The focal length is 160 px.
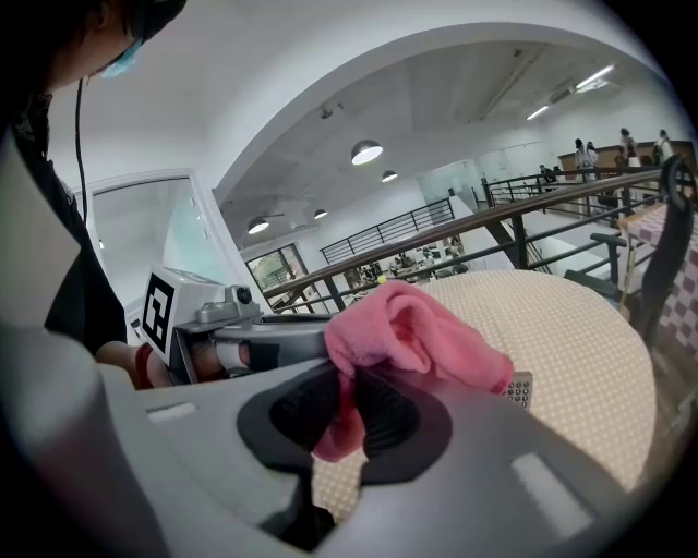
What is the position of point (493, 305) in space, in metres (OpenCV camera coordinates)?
(0.514, 0.093, 0.482)

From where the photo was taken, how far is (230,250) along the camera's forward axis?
1.406 m

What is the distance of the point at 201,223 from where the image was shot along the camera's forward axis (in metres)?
1.241

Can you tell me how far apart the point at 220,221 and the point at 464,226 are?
6.649 ft

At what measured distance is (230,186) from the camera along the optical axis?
1458mm

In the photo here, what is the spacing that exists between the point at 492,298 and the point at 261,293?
71.96 inches

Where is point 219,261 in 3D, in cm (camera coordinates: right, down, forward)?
(-127.4, -18.4, 136.4)

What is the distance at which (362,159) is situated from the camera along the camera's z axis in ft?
7.935

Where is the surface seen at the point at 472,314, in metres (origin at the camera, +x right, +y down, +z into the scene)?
(0.437, 0.124, 0.506)

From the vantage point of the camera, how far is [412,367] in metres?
0.094

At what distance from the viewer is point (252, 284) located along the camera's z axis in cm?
153.8

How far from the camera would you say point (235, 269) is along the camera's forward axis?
1.418 metres

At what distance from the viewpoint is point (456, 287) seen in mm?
696

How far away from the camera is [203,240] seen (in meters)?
1.306
